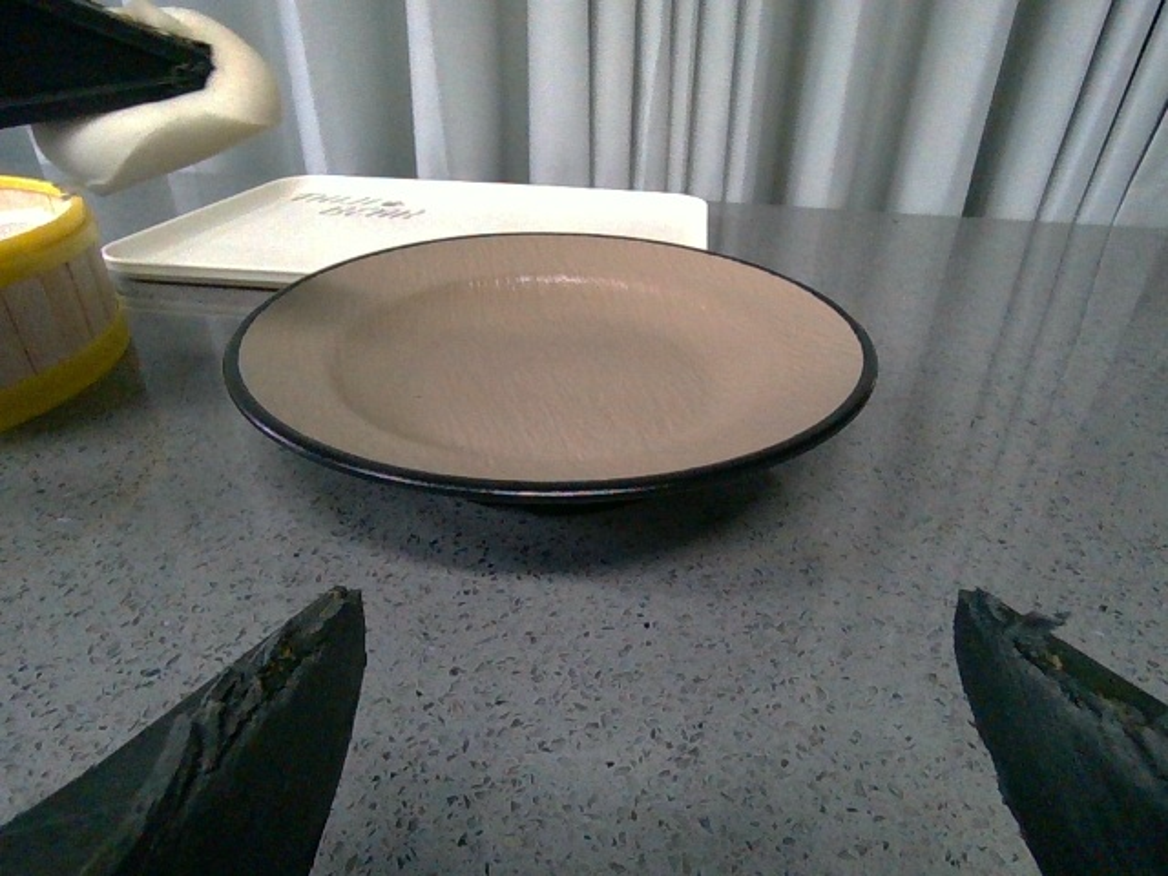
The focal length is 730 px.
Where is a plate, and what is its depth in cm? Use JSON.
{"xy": [484, 365], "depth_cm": 29.5}
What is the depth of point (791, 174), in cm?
67.4
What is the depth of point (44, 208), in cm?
34.8
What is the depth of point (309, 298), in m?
0.279
